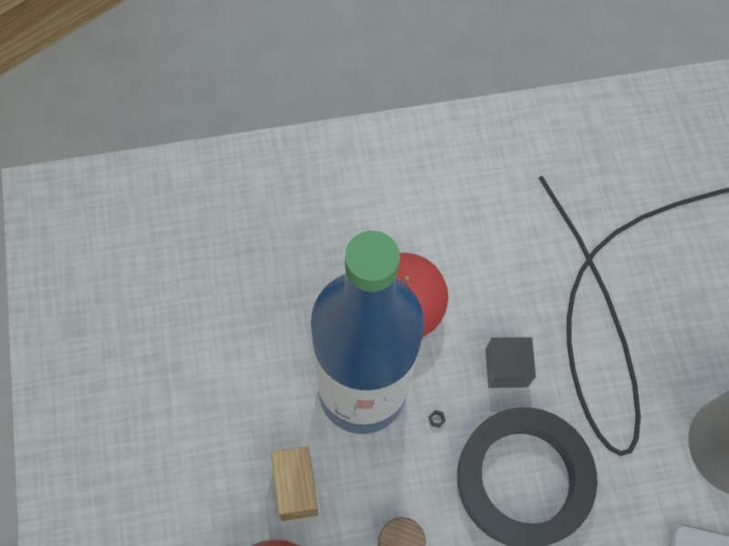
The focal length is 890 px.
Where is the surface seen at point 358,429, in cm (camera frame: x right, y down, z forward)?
(-0.5, 12.9, 73.6)

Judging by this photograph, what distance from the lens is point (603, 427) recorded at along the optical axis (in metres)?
0.761

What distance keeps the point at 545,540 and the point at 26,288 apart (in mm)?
495

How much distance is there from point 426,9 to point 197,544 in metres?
1.422

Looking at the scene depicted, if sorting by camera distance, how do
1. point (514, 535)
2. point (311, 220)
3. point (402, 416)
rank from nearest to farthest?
point (514, 535)
point (402, 416)
point (311, 220)

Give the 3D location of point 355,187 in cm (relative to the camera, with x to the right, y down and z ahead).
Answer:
(-0.8, -8.0, 84.1)

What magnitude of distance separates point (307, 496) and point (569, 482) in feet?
0.722

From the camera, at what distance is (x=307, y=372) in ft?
2.539

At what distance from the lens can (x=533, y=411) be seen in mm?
741

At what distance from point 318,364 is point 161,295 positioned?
229 millimetres

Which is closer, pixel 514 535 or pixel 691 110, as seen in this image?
pixel 514 535

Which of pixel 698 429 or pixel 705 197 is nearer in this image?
pixel 698 429

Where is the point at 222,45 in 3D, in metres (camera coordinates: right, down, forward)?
(-0.292, -0.470, 1.838)

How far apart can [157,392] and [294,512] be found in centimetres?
16.7

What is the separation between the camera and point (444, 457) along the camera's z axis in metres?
0.749

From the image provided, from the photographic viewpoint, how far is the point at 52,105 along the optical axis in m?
1.778

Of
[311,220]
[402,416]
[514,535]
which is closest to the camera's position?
[514,535]

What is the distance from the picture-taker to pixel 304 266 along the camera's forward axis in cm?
81.1

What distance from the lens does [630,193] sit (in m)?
0.845

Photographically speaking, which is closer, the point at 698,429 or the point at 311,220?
the point at 698,429

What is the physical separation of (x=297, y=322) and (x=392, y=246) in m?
0.314

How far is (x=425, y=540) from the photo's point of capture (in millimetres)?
697

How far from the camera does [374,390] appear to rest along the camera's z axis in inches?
24.33
